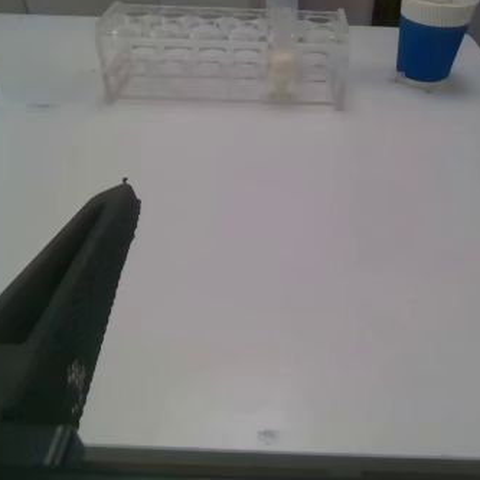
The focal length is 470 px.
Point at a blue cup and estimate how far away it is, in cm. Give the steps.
Pixel: (438, 13)
Edges: (399, 31), (463, 37)
Span in the image = √((463 − 399)² + (37 − 31)²) = 64 px
Physical span ≈ 6.5 cm
Depth = focal length × physical span ÷ span in the image = 470 × 6.5 ÷ 64 = 47.7 cm
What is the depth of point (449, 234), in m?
0.334
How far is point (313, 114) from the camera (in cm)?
45.9
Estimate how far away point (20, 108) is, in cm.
45.5
